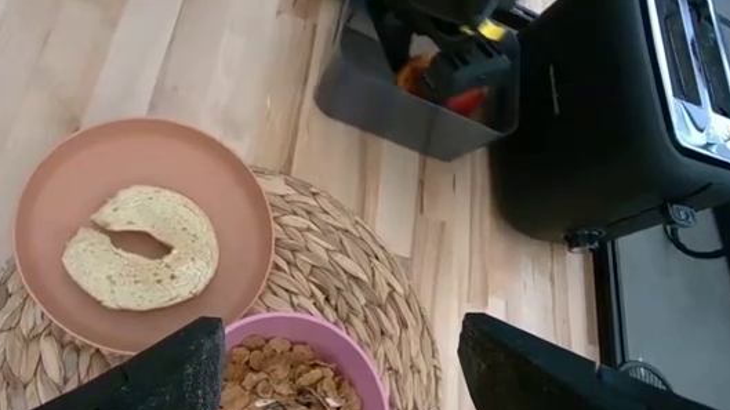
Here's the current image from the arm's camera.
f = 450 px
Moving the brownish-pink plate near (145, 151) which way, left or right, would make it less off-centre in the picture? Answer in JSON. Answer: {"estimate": "right"}
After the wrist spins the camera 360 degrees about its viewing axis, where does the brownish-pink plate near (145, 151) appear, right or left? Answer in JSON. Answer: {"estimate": "left"}
